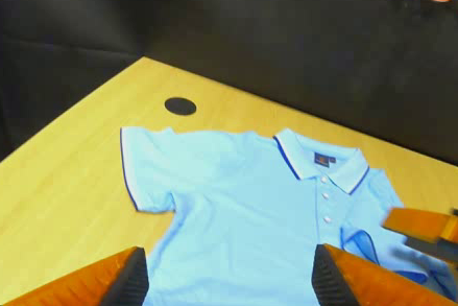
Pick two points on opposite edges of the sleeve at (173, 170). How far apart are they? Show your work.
Real size ~ 12.1 cm
Edge pixels: (123, 170), (219, 170)
Size in pixels = 219 - 123 = 96 px
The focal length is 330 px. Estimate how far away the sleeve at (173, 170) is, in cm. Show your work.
Distance = focal length * real size / size in pixels = 330 * 12.1 / 96 = 41.6 cm
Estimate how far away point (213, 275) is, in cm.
28.3
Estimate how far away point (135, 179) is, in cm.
36.3
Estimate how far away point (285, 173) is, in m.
0.452
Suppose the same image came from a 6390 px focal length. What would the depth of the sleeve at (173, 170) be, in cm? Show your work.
Distance = focal length * real size / size in pixels = 6390 * 12.1 / 96 = 805.4 cm
